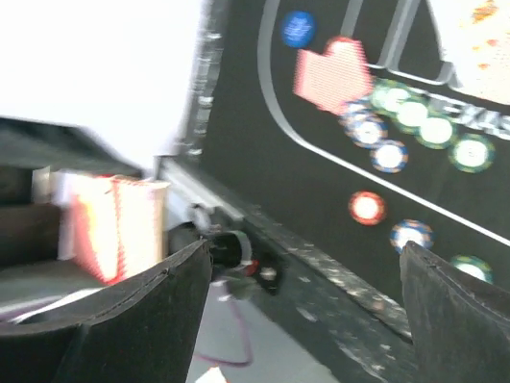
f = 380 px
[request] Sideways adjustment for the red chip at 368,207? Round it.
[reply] Right 8cm
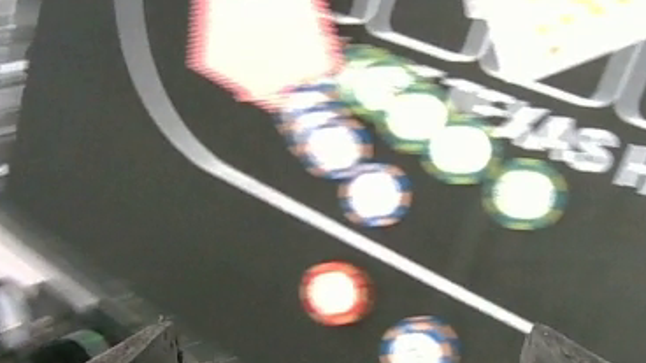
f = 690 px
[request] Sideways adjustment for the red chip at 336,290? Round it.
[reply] Left 1cm
